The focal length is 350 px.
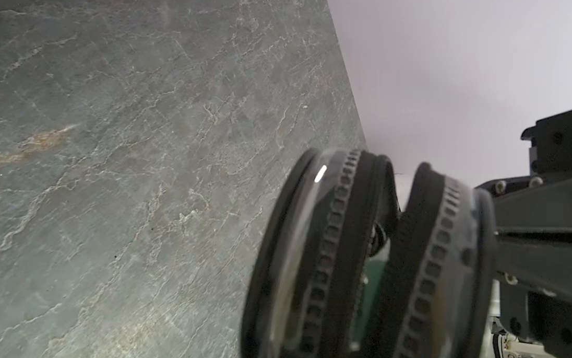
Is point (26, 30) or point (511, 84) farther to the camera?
point (511, 84)

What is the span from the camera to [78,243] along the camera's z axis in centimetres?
28.5

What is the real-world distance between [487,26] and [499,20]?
2.1 cm

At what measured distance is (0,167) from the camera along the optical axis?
0.255 m

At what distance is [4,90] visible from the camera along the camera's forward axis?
0.260 meters

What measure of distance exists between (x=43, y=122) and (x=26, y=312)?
120mm

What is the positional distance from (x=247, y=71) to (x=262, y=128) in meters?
0.070

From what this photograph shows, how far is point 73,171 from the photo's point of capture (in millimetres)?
288

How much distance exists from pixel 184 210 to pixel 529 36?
0.601 metres

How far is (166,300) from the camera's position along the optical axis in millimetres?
334

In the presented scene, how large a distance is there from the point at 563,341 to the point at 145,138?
32.6 cm

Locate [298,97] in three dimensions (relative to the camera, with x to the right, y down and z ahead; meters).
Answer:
(0.022, -0.116, 0.532)

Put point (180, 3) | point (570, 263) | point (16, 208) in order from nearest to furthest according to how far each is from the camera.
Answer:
point (570, 263)
point (16, 208)
point (180, 3)

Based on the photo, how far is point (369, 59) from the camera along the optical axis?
26.97 inches

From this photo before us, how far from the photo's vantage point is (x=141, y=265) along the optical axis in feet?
1.048

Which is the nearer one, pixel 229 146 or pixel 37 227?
pixel 37 227

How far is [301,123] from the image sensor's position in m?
0.534

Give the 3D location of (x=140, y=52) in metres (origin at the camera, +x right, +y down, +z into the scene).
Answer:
(-0.130, -0.109, 0.338)

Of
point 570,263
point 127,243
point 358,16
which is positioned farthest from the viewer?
point 358,16

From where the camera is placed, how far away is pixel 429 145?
0.698m

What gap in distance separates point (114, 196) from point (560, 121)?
31.0 centimetres

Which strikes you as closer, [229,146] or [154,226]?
[154,226]

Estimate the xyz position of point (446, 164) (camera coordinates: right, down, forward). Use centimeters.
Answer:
(33.8, -2.8, 69.7)
